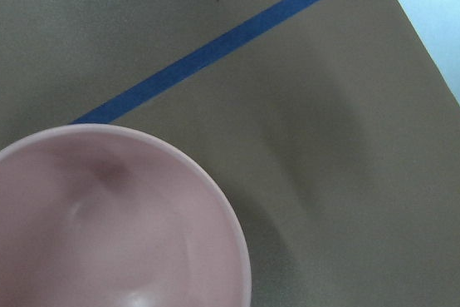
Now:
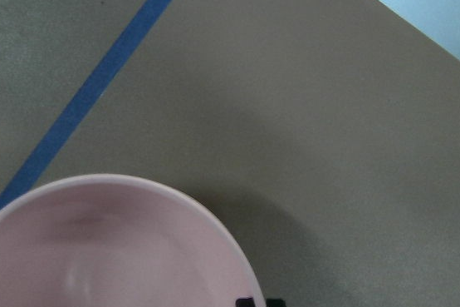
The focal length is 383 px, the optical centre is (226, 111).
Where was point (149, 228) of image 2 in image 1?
[179, 214]
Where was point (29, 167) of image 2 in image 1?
[93, 118]
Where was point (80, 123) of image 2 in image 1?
[155, 98]
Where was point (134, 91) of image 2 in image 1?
[213, 89]
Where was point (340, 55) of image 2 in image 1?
[403, 131]
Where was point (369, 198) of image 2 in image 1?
[377, 265]
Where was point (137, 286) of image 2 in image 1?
[146, 261]
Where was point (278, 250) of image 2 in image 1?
[281, 278]
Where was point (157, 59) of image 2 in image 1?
[245, 69]
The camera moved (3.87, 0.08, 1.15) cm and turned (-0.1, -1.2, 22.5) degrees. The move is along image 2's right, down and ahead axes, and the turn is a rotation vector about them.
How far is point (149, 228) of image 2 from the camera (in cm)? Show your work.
In image 1: (179, 214)
Lens distortion: small
With the camera's turn undone = (179, 214) rotated by (0.1, 1.2, -22.5) degrees = (230, 222)
Shift in x = 230 - 149 = 81 px
Pixels from centre = 230 - 226 = 4 px
Depth = (focal length × move right - pixels from centre × move ahead) / shift = (383 × 3.87 - 4 × 1.15) / 81 = (1482.21 - 4.6) / 81 = 1477.61 / 81 = 18.2 cm
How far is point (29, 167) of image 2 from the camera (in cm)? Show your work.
In image 1: (93, 118)
Lens distortion: small
With the camera's turn undone = (93, 118) rotated by (0.1, 1.2, -22.5) degrees = (114, 166)
Shift in x = 114 - 29 = 85 px
Pixels from centre = 114 - 226 = -112 px
Depth = (focal length × move right - pixels from centre × move ahead) / shift = (383 × 3.87 - (-112) × 1.15) / 85 = (1482.21 - (-128.8)) / 85 = 1611.01 / 85 = 19.0 cm
